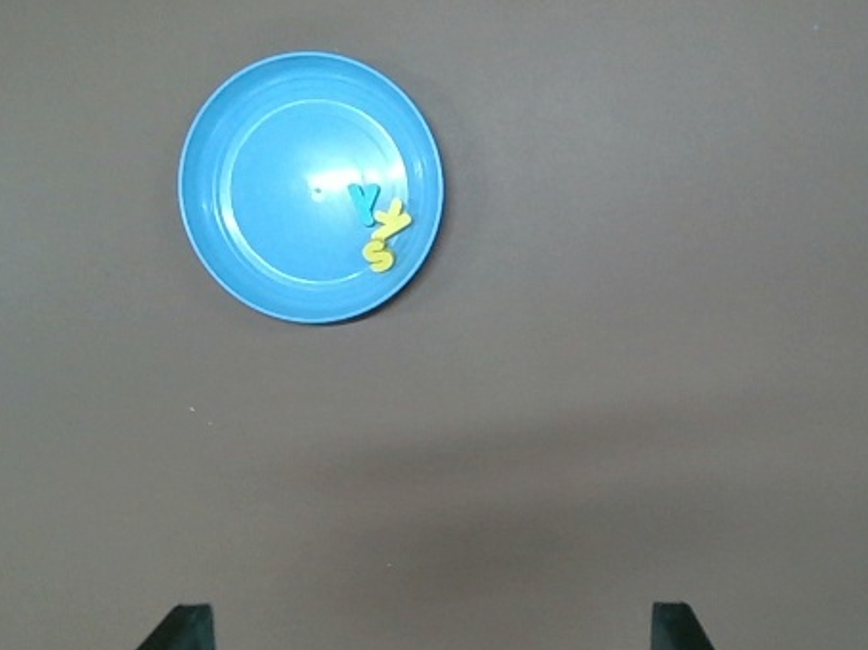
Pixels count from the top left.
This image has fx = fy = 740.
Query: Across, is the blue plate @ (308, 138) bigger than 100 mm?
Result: yes
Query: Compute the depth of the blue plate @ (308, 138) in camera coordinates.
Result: roughly 561 mm
